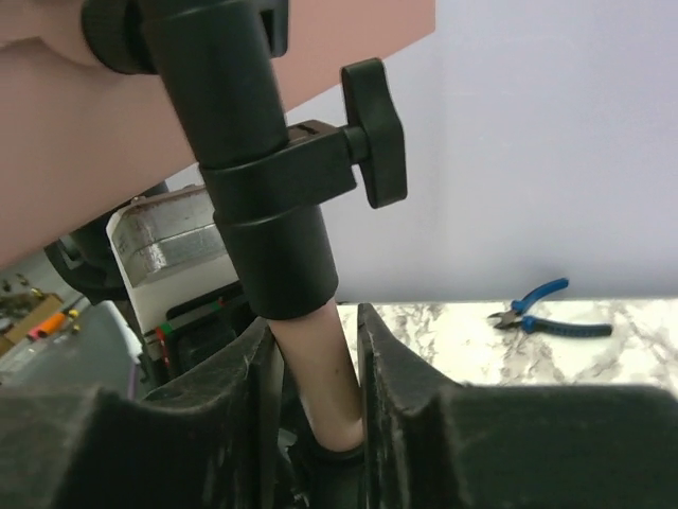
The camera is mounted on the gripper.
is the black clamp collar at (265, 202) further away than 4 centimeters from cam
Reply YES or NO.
YES
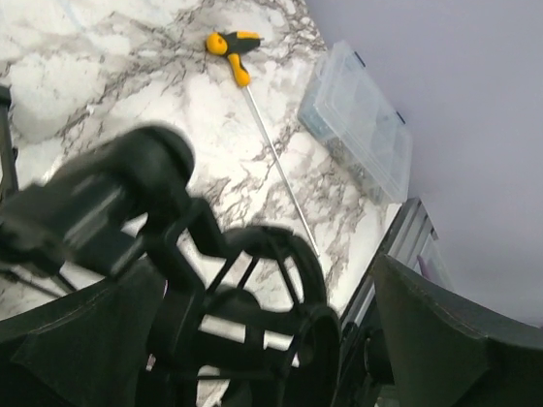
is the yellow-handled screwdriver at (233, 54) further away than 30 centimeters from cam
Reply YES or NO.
YES
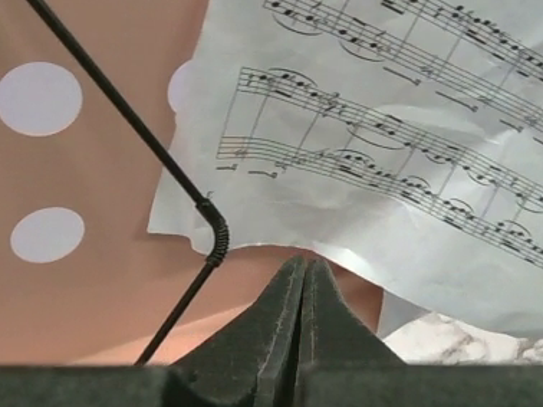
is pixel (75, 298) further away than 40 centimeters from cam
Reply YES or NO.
NO
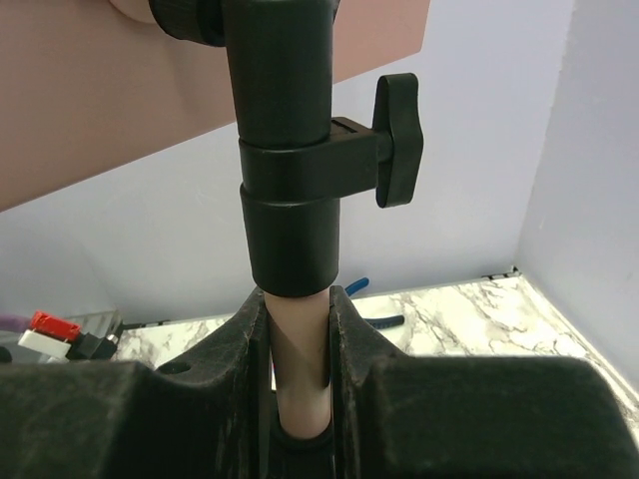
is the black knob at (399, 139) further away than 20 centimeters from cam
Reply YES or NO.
NO
